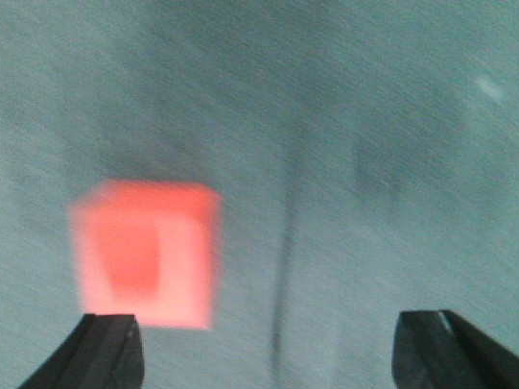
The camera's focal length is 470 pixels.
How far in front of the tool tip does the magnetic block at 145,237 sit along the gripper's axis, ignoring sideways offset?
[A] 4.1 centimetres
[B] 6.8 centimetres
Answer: [A] 4.1 centimetres
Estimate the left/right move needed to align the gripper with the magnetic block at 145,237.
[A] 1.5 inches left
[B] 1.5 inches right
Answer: [A] 1.5 inches left
